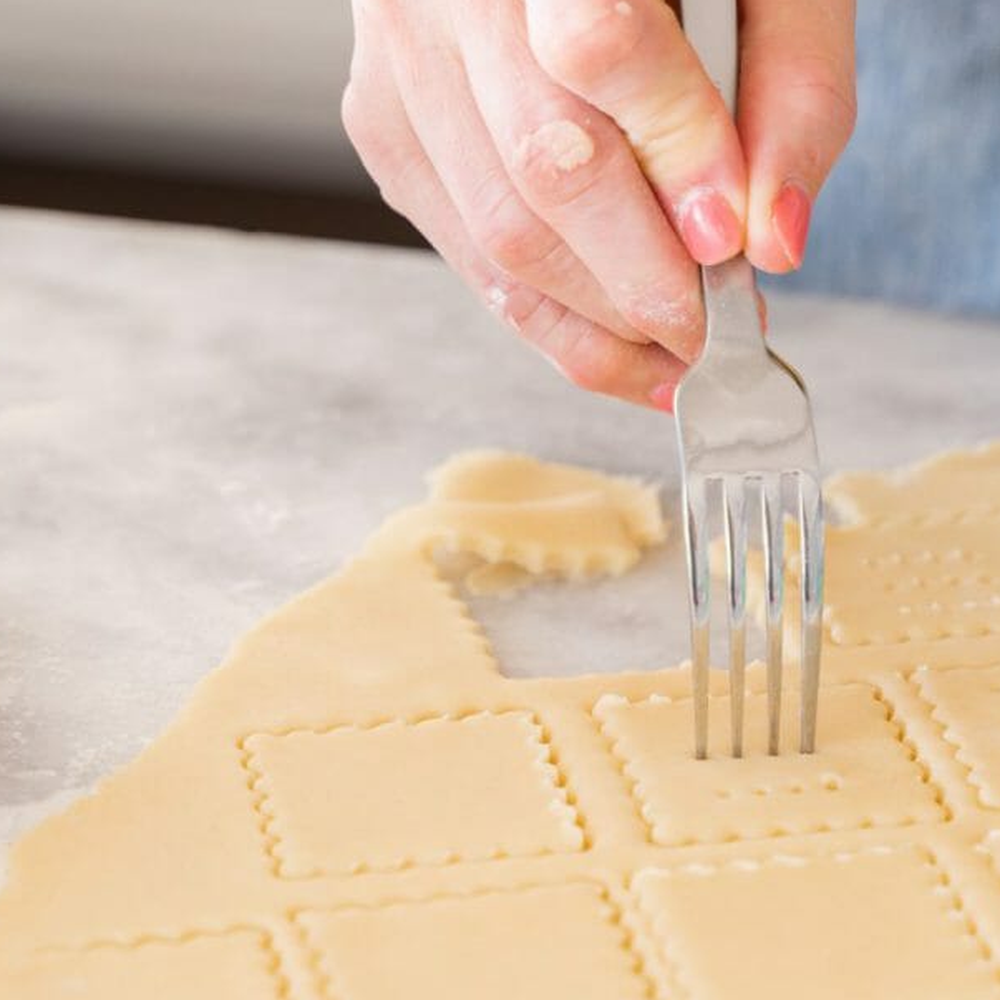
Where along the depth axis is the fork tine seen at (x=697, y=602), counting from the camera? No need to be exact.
72 cm

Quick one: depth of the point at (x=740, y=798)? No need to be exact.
73 cm

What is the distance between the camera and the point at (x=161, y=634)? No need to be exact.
78 cm

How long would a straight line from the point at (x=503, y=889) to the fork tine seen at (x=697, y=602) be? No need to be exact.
6 cm

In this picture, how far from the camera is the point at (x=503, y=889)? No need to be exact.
70 cm

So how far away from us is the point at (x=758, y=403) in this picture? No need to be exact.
72 cm

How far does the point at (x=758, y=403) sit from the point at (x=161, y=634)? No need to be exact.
14 cm

